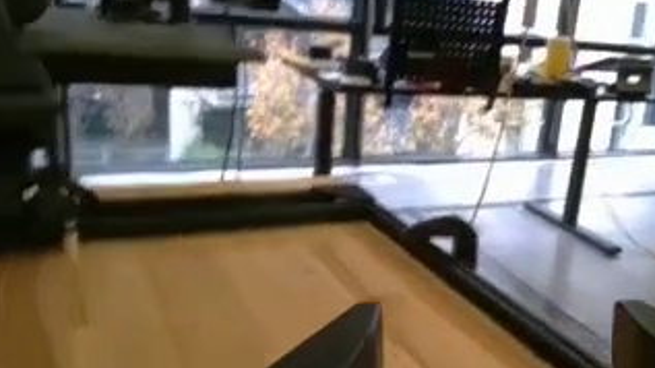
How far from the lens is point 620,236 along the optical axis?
3178 mm

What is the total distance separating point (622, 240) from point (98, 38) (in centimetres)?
276.1

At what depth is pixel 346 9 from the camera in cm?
382.5

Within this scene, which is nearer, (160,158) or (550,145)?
(160,158)

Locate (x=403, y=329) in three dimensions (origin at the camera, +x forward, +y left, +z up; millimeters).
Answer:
(537, -63, -118)

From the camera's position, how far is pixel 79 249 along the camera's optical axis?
0.67 meters

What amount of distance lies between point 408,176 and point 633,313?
3916 mm

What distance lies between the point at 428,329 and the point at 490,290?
85 mm

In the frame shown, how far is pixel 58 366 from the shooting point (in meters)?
0.47

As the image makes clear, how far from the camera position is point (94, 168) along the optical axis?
3372mm

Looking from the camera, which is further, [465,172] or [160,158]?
[465,172]

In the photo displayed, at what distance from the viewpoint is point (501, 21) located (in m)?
2.40

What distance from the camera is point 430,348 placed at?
1.685ft

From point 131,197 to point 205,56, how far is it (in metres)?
0.37

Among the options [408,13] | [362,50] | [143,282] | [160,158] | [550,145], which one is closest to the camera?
[143,282]

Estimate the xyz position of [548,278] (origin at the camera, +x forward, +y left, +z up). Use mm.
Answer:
(2711, -931, -396)

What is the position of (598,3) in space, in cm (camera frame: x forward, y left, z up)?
(440.4, -185.0, 124.4)

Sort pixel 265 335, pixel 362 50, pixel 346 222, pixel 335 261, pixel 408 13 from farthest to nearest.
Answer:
pixel 362 50
pixel 408 13
pixel 346 222
pixel 335 261
pixel 265 335

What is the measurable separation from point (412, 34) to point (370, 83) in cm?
22.6

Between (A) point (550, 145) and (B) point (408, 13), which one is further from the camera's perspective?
(A) point (550, 145)

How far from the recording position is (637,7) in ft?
14.79

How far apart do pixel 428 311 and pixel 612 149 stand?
14.481 ft

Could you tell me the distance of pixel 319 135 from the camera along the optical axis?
9.017ft
